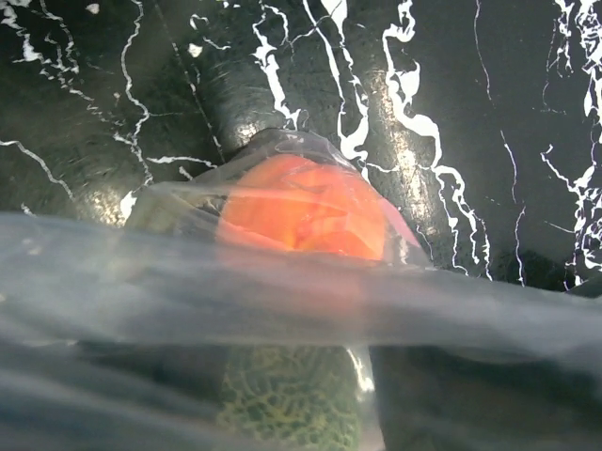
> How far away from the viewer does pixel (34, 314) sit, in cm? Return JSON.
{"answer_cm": 12.3}
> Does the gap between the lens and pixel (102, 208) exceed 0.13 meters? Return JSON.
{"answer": true}
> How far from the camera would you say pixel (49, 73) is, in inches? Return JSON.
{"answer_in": 7.0}
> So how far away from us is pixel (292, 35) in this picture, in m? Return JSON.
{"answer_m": 0.199}
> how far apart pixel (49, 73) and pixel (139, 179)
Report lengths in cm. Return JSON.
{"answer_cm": 6.4}
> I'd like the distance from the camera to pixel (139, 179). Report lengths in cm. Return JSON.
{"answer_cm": 20.0}
